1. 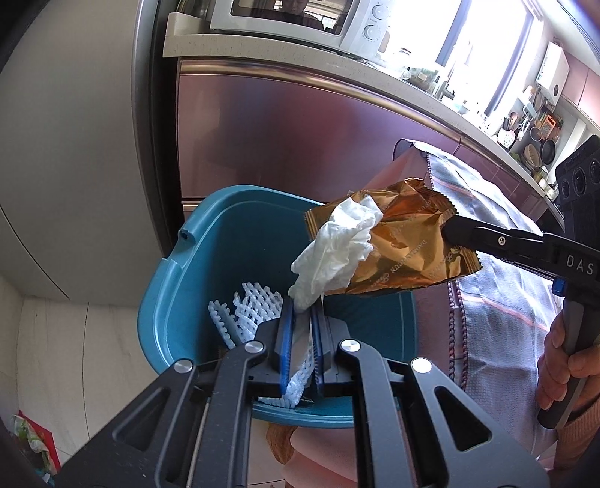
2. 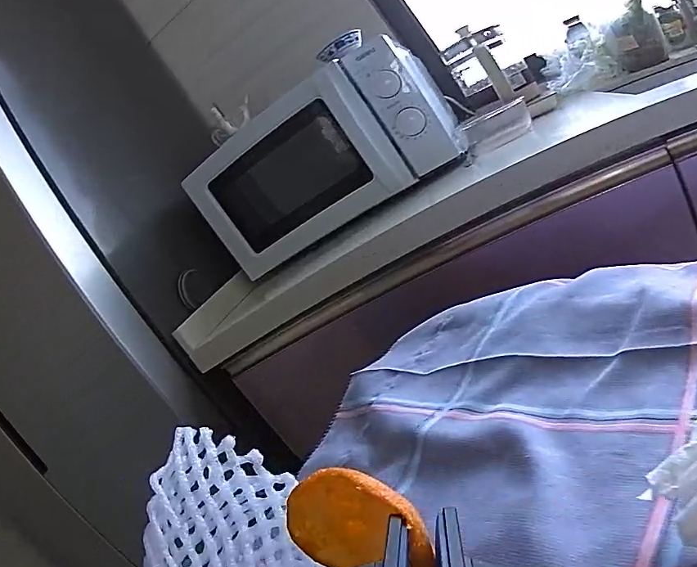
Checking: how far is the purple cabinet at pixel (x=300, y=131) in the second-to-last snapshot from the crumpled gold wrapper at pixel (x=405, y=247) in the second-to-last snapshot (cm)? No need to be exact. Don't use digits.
thirty-eight centimetres
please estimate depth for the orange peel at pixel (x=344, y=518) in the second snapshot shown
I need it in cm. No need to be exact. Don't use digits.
twelve centimetres
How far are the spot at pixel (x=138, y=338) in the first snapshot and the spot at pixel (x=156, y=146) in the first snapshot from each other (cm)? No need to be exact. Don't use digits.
forty centimetres
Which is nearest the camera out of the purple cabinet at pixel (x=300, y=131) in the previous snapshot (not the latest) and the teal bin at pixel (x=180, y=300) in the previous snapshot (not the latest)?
the teal bin
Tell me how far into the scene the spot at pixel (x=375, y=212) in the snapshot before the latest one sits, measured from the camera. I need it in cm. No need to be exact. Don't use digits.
twelve centimetres
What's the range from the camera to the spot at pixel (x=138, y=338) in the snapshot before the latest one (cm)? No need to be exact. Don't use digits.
ten centimetres
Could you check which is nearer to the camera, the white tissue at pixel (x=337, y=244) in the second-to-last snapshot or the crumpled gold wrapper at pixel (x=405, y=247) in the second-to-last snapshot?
the white tissue
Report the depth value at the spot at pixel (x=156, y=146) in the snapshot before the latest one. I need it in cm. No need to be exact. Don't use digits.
thirty-six centimetres
